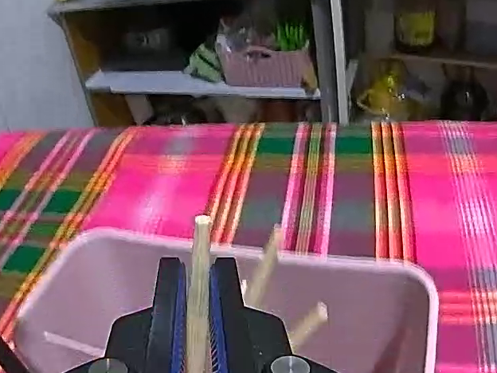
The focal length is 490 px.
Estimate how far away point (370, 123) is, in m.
0.478
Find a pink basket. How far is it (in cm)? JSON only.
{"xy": [245, 68], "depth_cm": 116.4}
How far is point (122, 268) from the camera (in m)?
0.211
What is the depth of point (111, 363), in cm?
7.9
